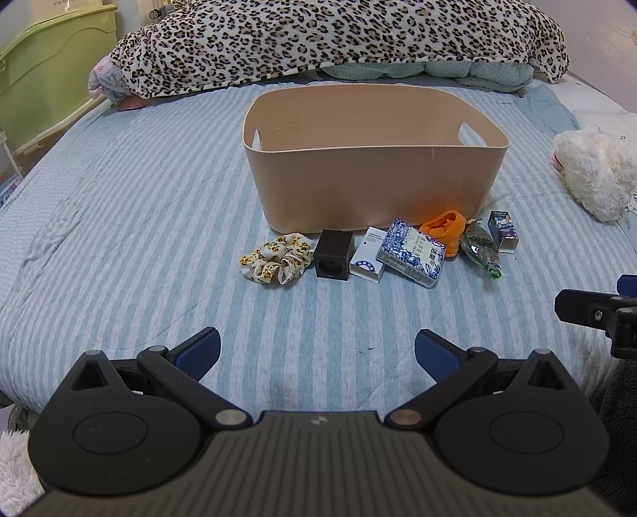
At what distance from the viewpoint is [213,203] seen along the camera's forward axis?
1.245ft

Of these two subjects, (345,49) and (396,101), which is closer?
(396,101)

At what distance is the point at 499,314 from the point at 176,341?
12.49 inches

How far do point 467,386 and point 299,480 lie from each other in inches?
2.08

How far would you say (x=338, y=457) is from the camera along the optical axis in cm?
4.8

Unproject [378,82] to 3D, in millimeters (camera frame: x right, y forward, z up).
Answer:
(161, 707, 490)

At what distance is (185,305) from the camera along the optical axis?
279 mm

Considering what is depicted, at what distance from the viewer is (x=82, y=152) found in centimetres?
56.7

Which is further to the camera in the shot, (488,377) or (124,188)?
(124,188)

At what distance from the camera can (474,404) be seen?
0.060 m

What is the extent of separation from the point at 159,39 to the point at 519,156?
0.965m

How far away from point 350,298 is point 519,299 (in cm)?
18.2

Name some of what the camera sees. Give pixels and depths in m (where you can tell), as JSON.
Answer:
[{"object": "orange cloth", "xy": [446, 231], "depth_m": 0.286}, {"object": "green bag", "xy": [480, 251], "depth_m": 0.274}, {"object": "blue patterned box", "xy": [412, 253], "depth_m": 0.274}, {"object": "small purple box", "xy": [504, 232], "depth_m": 0.291}, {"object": "tan bin", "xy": [374, 187], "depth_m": 0.279}, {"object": "white plush toy", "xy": [597, 175]}]

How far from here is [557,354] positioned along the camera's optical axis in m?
0.218

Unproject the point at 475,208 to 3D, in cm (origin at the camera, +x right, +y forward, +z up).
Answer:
(18.9, 32.1, 6.1)

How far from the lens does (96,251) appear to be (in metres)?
0.335

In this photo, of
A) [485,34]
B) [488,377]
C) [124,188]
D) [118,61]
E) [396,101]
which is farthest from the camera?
[118,61]

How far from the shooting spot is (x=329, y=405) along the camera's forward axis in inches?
8.47
